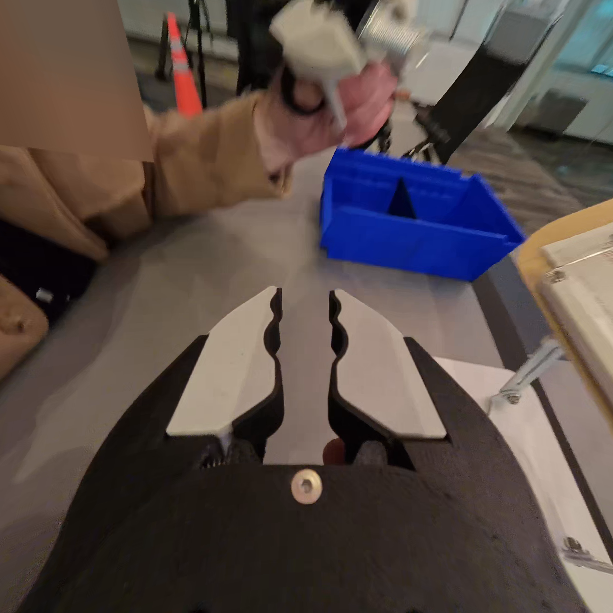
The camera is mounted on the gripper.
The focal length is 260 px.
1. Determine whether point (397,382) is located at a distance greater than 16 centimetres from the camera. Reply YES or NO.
NO
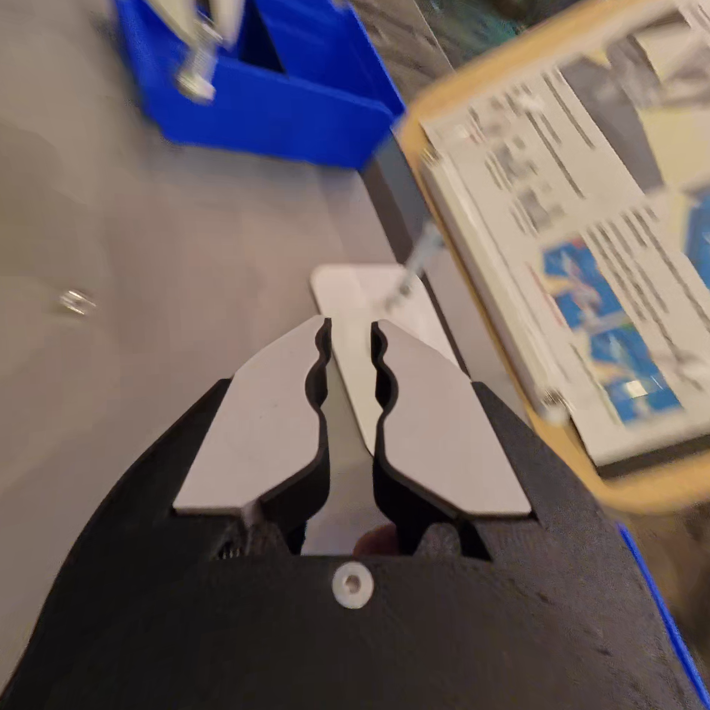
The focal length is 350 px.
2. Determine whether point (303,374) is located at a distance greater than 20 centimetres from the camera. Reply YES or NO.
NO
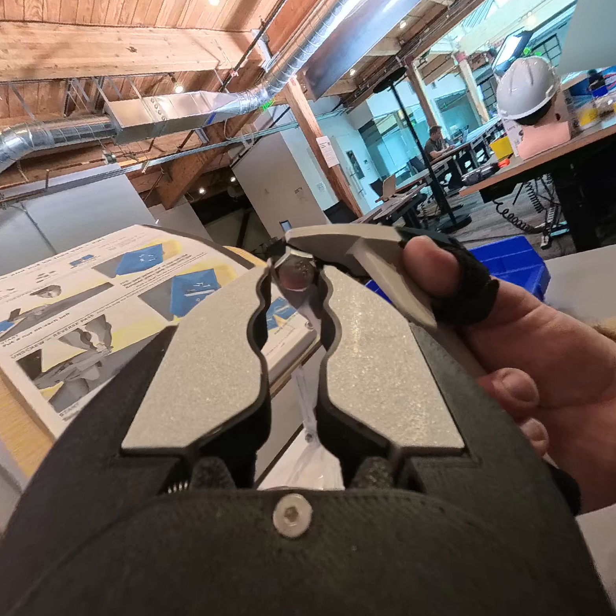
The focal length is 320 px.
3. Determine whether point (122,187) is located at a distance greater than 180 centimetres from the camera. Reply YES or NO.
YES
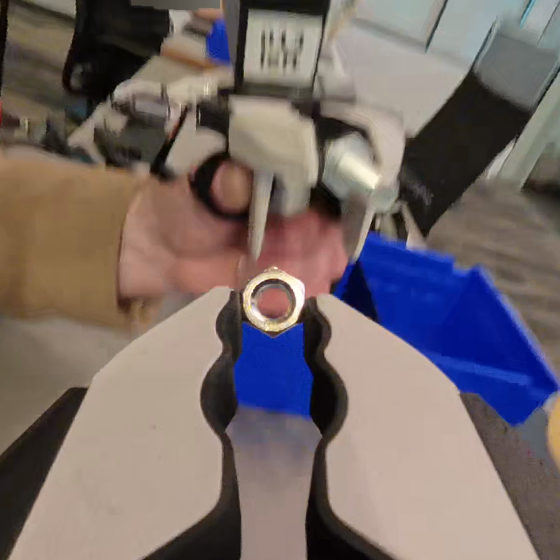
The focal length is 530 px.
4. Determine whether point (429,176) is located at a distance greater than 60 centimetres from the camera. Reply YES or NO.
YES
